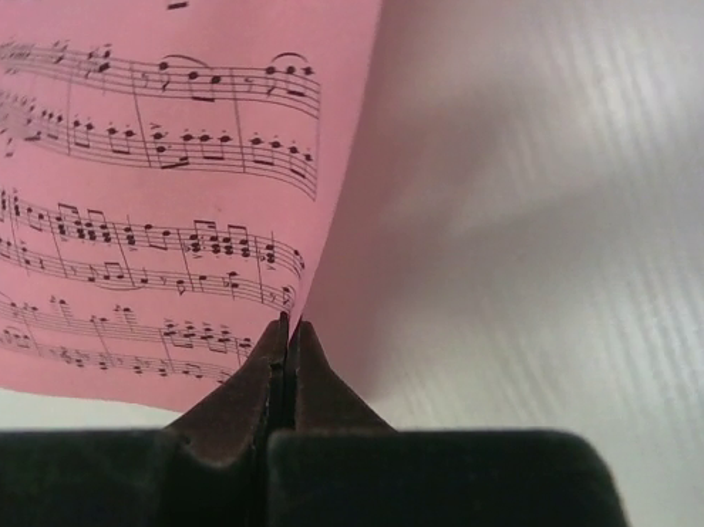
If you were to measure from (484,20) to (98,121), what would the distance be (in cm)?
11.2

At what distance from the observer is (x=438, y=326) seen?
18.1cm

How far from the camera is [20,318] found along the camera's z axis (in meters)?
0.178

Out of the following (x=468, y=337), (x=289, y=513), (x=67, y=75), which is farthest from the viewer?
(x=468, y=337)

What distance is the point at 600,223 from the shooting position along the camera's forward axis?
0.162m

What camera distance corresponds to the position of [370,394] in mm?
193

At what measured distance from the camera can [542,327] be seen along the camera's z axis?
0.172 meters

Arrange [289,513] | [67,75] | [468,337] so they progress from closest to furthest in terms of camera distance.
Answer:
[289,513]
[67,75]
[468,337]

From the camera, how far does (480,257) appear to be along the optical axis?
6.82 inches

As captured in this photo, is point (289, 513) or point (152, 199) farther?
point (152, 199)

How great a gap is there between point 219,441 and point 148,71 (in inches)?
4.35

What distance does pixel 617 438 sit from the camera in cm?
17.3

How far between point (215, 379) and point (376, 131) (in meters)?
0.096

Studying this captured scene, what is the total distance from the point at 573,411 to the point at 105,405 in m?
0.180

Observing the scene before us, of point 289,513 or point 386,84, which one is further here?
point 386,84

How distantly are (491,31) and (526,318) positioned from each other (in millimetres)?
85

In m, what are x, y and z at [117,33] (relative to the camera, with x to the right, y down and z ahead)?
(-0.063, -0.062, 0.146)

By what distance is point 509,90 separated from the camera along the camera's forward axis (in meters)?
0.161

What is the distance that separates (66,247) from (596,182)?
0.516 ft

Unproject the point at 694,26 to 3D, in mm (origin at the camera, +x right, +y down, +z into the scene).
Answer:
(87, -61, 146)

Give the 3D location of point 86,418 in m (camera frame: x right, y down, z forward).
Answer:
(-0.115, 0.067, 0.234)

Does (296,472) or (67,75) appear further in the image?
(67,75)

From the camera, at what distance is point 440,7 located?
0.162m
